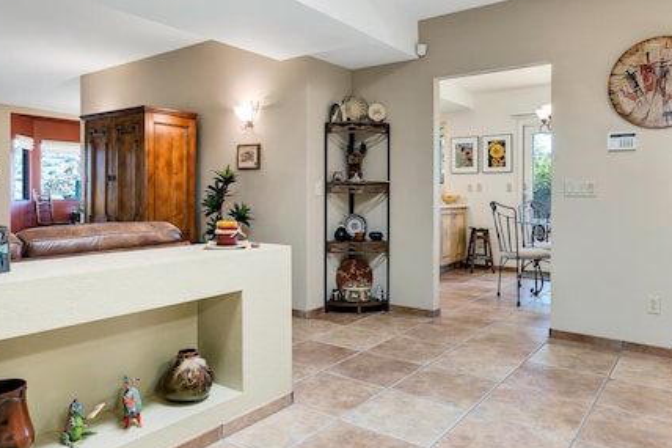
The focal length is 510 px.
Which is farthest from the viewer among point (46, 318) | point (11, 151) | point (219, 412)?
point (11, 151)

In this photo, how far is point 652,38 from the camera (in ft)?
11.3

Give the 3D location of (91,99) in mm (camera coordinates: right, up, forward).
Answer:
(-3198, 1628, 6527)

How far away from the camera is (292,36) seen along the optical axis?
381cm

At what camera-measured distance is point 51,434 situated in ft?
6.37

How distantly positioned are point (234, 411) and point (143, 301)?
745 mm

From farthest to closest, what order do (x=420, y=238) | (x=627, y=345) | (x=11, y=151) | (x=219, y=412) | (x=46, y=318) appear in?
(x=11, y=151) → (x=420, y=238) → (x=627, y=345) → (x=219, y=412) → (x=46, y=318)

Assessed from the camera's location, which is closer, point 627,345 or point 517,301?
point 627,345

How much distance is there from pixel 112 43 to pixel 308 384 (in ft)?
13.6

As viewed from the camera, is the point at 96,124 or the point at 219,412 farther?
the point at 96,124

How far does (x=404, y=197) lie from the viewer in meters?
4.73

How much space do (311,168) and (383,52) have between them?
120 cm

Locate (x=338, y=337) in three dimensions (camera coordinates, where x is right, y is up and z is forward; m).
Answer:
(0.02, -0.89, 4.01)

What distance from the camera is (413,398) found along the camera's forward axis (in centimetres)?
280

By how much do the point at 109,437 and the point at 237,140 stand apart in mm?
3528

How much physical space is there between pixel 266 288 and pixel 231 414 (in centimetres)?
60

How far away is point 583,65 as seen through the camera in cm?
373

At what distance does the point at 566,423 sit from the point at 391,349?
138 centimetres

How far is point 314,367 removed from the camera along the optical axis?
3.30 meters

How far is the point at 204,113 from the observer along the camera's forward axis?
5332 mm

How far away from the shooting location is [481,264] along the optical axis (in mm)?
7719

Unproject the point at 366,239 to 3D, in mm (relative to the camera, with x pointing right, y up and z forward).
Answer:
(294, -148, 4898)

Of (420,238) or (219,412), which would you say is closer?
(219,412)
